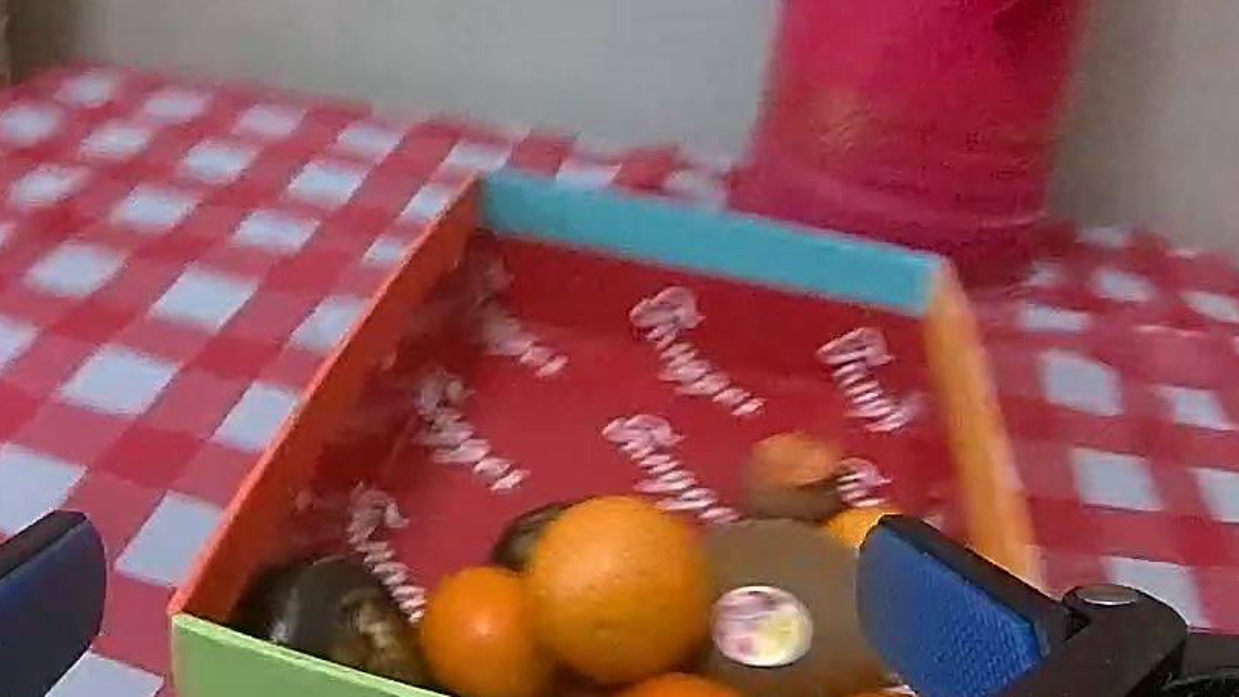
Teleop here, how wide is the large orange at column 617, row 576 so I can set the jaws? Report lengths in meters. about 0.037 m
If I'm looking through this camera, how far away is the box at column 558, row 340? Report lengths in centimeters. about 40.3 cm
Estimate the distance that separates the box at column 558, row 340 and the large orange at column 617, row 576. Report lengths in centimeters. about 18.6 cm
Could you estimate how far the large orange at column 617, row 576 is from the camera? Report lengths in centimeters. about 21.9 cm
